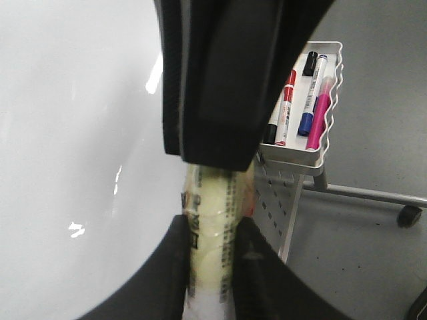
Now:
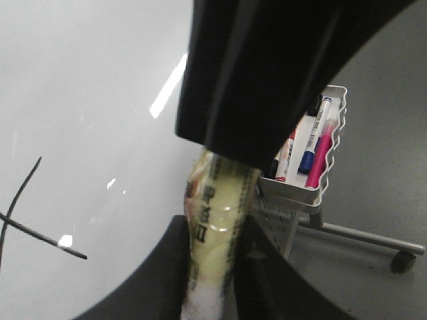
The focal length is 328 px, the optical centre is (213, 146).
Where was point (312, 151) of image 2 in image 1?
[310, 111]
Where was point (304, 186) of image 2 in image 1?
[305, 148]
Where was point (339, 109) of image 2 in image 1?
[336, 65]
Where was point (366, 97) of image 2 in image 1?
[364, 52]
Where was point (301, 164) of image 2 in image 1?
[300, 126]
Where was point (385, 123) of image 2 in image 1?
[384, 78]
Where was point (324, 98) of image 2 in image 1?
[319, 55]
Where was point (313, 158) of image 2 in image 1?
[312, 119]
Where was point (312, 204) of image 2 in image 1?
[314, 166]
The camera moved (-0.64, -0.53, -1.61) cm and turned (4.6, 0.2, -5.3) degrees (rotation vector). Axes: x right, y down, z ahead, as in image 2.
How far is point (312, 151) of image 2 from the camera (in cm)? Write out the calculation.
Same point in image 1: (310, 111)
Lens distortion: small
Without the rotation = (310, 111) rotated by (-4.6, -0.2, 5.3) degrees = (310, 146)
Parallax in y = 146 - 151 = -5 px, too small to triangulate
Estimated depth ≈ 46.1 cm
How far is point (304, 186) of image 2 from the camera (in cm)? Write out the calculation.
Same point in image 1: (305, 148)
Lens distortion: small
Without the rotation = (305, 148) rotated by (-4.6, -0.2, 5.3) degrees = (302, 183)
Parallax in y = 183 - 186 = -3 px, too small to triangulate
Estimated depth ≈ 43.7 cm
